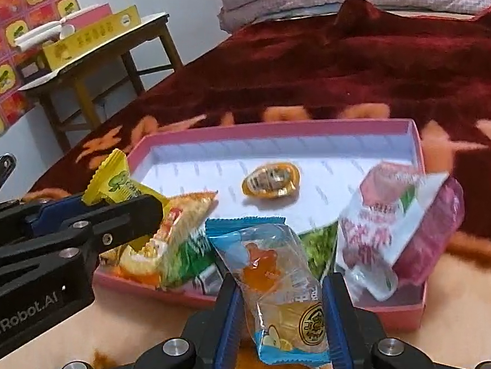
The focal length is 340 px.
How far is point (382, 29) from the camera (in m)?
0.64
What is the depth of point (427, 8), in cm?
78.7
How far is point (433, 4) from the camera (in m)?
0.78
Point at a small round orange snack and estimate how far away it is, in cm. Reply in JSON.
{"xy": [272, 179], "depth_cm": 27.1}
